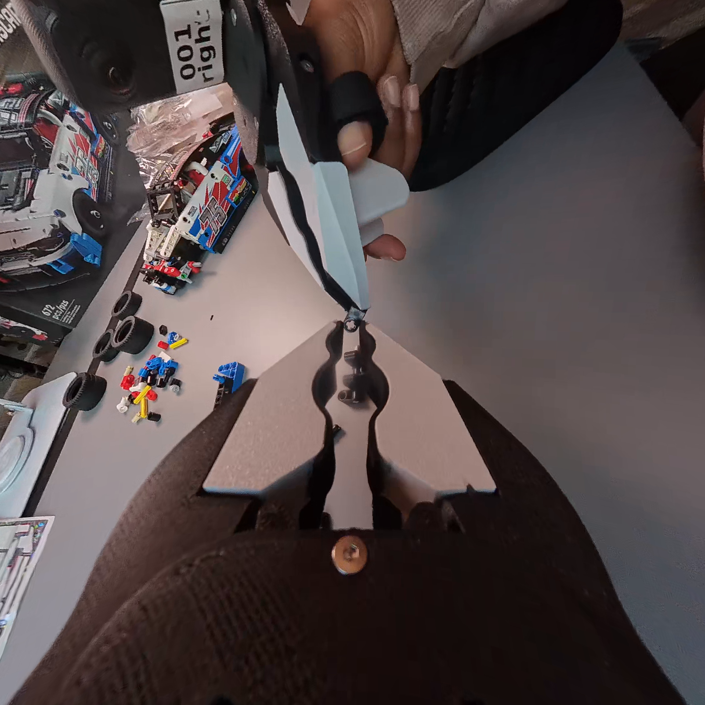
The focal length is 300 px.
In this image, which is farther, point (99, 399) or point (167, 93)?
point (99, 399)

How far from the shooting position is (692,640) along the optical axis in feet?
0.315

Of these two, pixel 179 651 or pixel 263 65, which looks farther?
pixel 263 65

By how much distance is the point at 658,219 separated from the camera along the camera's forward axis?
0.149 m

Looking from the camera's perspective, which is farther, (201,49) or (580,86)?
(580,86)

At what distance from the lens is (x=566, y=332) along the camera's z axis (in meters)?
0.149

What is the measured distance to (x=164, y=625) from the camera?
0.042 m

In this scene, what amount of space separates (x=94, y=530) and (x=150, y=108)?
20.64 inches

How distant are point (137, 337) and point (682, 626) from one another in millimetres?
446

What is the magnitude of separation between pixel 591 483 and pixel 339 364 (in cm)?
14.5

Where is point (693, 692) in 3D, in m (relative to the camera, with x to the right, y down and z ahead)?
(0.106, 0.106, 0.092)

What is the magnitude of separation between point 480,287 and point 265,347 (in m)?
0.173

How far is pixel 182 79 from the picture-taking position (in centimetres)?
15.7

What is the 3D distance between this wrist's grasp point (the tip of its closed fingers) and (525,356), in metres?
0.092

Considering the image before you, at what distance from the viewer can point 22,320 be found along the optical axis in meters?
0.455

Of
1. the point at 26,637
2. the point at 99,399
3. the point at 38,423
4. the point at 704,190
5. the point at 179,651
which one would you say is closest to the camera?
the point at 179,651

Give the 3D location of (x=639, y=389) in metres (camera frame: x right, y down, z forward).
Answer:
(0.124, 0.016, 0.127)

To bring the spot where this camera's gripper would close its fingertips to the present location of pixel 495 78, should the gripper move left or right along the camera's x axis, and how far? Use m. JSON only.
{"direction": "right", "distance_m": 0.104}

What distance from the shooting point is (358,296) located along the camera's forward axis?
0.466 feet

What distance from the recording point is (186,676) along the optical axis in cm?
3.8

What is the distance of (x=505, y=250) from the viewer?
0.183 metres

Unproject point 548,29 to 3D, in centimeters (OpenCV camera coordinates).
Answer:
(13.7, -22.7, 20.8)

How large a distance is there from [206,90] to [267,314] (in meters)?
0.363

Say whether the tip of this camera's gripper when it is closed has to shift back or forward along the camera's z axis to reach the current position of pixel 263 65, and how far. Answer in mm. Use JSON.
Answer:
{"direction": "back", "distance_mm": 21}

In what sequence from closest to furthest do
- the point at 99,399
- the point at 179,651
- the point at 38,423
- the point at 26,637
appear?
the point at 179,651
the point at 26,637
the point at 99,399
the point at 38,423

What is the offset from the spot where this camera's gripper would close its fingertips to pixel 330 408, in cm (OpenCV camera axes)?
(-1.5, 5.2, 4.5)

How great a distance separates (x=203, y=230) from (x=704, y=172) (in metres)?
0.405
